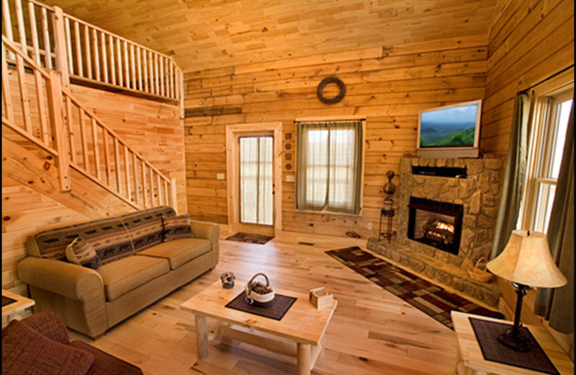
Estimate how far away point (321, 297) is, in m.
2.393
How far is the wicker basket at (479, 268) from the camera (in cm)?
334.6
